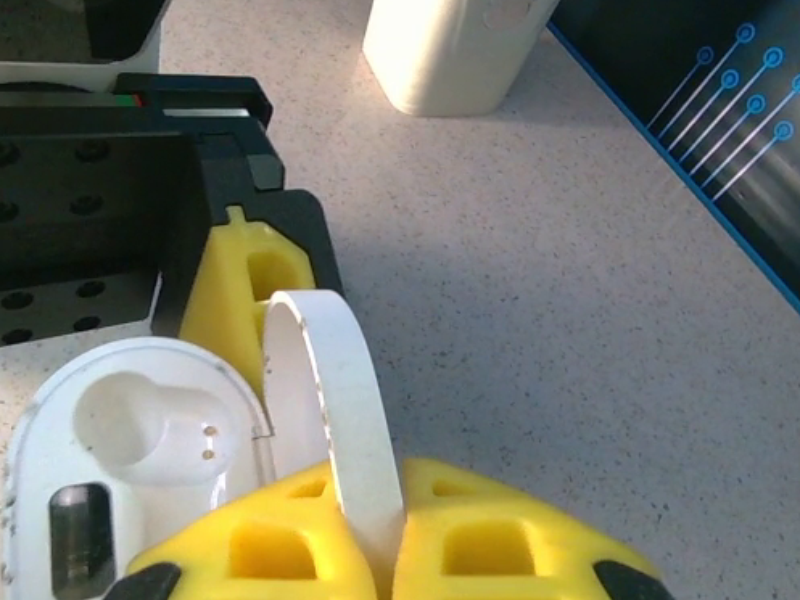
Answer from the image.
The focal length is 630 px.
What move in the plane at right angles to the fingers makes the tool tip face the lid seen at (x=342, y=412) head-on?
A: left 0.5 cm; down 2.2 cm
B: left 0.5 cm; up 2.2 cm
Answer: B
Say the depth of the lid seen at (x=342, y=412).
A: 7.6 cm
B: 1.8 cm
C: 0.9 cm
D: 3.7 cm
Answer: A
